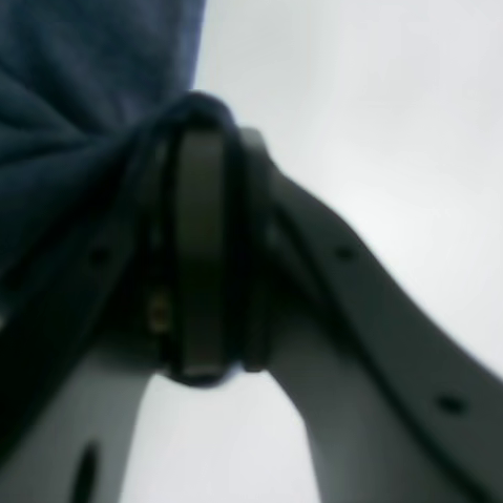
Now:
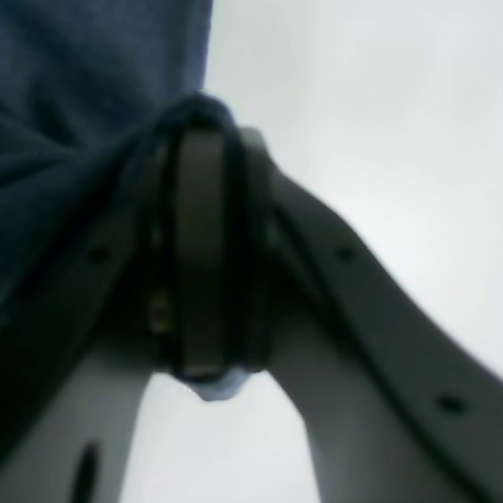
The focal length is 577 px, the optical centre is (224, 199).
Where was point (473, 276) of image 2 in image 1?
[485, 234]
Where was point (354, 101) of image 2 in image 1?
[366, 42]
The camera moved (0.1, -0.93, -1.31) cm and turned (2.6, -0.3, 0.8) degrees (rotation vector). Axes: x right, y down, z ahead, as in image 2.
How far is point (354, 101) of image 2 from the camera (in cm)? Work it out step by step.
Match in image 1: (366, 42)
Lens distortion: small
Without the rotation = (366, 42) rotated by (-2.6, 0.3, -0.8) degrees = (366, 68)
Shift in y = 68 - 101 = -33 px
Pixels from centre = 68 - 199 = -131 px
Depth = (focal length * move down - pixels from centre * move ahead) / shift = (577 * (-0.93) - (-131) * (-1.31)) / (-33) = (-536.61 - 171.61) / (-33) = -708.22 / (-33) = 21.5 cm
